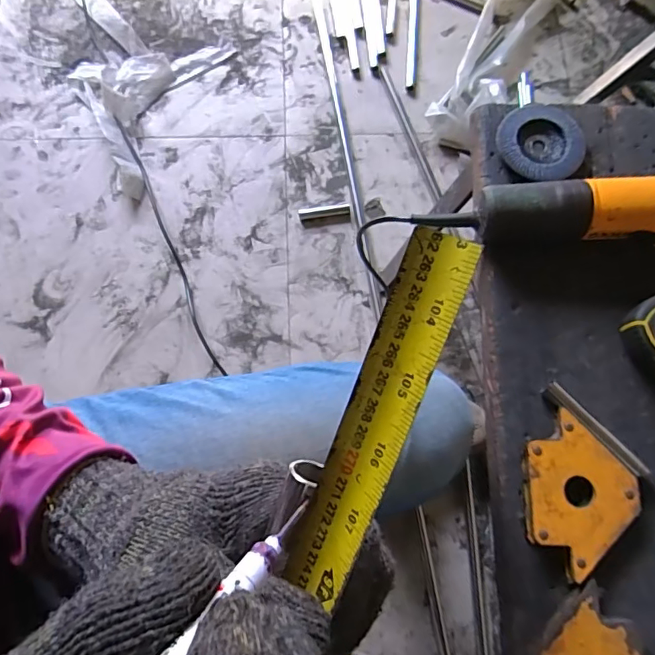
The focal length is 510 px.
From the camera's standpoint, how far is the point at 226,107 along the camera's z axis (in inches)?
40.59

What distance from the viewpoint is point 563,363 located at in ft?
1.72

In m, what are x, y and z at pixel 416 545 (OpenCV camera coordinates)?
(0.146, 0.360, 0.847)

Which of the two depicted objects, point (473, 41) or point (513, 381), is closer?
point (513, 381)

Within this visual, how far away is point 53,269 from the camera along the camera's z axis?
0.93m

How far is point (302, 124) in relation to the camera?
1.03 meters

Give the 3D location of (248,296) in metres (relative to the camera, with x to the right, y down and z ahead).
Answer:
(-0.144, -0.057, 0.939)

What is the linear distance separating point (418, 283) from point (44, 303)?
91.8cm

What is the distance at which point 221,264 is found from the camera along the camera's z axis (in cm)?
95.0

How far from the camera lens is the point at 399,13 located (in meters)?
1.10

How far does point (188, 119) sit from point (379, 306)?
1.747ft

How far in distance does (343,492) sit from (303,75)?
3.438 ft

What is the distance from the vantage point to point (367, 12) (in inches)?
42.88

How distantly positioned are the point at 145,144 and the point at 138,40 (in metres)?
0.23

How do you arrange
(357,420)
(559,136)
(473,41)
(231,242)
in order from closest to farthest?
(357,420) < (559,136) < (231,242) < (473,41)

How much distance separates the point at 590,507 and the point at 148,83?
102.8 cm

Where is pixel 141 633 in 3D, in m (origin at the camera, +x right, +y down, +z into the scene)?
(-0.046, 0.076, 0.126)

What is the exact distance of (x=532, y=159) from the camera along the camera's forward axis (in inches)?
22.61

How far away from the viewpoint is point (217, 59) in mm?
1051

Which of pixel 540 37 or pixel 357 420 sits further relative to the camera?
pixel 540 37

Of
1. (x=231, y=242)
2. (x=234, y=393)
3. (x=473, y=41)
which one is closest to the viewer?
(x=234, y=393)

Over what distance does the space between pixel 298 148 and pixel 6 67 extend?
0.61 meters

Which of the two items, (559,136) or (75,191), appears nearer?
(559,136)
